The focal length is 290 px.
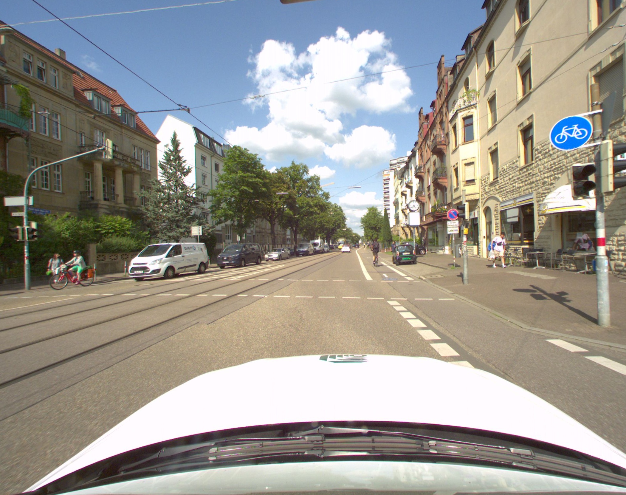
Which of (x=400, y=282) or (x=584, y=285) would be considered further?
(x=400, y=282)

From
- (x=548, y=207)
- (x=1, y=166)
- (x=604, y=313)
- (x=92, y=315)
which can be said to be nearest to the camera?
(x=604, y=313)

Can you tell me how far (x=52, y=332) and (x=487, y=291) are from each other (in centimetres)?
1007

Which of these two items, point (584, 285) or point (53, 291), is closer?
point (584, 285)

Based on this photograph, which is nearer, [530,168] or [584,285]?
[584,285]

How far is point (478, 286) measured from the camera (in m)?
8.92

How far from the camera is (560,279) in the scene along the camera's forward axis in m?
8.56

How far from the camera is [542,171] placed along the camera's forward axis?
12.6m

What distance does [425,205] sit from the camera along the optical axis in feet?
129

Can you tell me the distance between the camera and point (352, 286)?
10476 millimetres

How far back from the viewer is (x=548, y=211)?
10.6 metres

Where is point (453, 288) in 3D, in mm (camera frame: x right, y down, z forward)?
(4633, 1336, 9080)

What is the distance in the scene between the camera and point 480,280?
31.9 ft

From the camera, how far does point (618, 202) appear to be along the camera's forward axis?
8.61 metres

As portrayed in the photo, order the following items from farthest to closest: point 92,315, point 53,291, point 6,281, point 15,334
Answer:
point 6,281 > point 53,291 > point 92,315 > point 15,334

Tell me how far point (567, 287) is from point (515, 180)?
10051mm

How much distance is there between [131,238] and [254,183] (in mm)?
12644

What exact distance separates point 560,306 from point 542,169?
9.99 meters

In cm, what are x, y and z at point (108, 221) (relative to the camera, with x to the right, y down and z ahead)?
(-1526, -195, 2347)

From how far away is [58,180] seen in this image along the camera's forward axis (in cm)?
2452

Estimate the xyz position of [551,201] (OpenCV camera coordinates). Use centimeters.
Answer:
(942, -178, 1051)

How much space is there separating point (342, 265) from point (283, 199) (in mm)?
22363

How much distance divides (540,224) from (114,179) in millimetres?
32194
